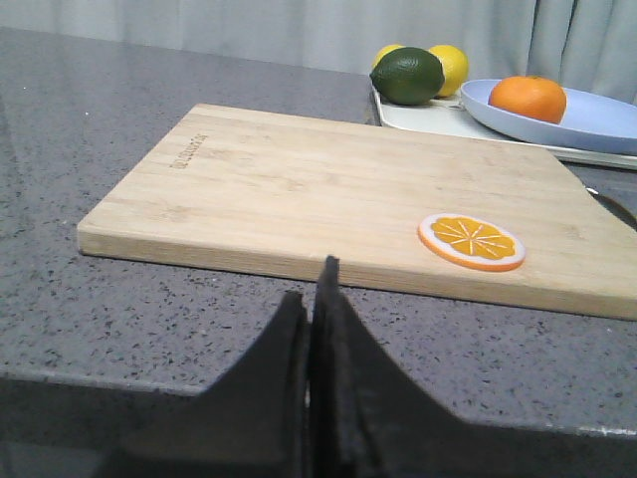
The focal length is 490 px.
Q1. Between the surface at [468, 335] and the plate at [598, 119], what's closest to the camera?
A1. the surface at [468, 335]

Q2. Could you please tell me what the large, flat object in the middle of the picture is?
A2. It is a light wooden cutting board.

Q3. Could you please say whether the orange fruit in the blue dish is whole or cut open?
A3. It appears to be whole.

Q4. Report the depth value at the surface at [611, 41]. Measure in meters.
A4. approximately 0.726 m

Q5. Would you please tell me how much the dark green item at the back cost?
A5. I'm sorry, but its price can't be told from the photo.

